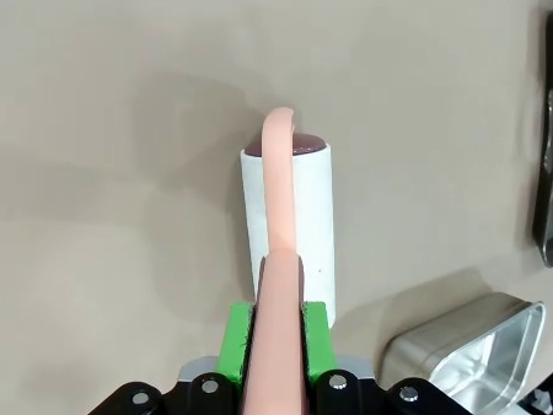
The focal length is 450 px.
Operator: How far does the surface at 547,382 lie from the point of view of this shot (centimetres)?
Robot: I'd say 206.1 cm.
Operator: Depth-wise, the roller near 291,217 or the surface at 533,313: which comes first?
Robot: Looks like the roller near 291,217.
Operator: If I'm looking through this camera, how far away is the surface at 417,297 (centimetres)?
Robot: I'd say 34.0 cm.
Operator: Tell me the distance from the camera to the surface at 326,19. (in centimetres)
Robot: Depth: 23.9 cm.
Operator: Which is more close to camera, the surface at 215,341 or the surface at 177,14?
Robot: The surface at 177,14 is closest.
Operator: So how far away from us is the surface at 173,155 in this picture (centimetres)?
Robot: About 21.5 cm.
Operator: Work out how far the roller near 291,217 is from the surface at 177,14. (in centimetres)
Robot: Around 11.4 cm.
